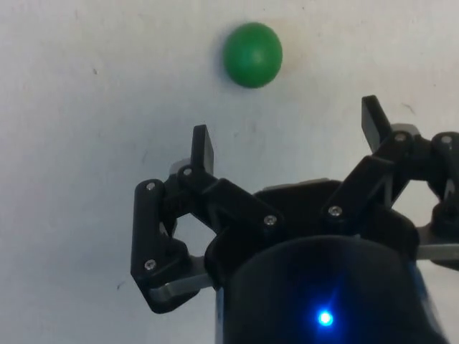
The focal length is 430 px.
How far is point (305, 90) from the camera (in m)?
0.355
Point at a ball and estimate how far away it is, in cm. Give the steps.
Location: (252, 49)
Opposite edges: (252, 22), (252, 87)
Size in the image = 87 - 22 = 65 px
Actual size ~ 4.4 cm
Depth = focal length * actual size / size in the image = 430 * 4.4 / 65 = 29.1 cm
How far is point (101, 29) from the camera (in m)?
0.317
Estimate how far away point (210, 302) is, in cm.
51.4
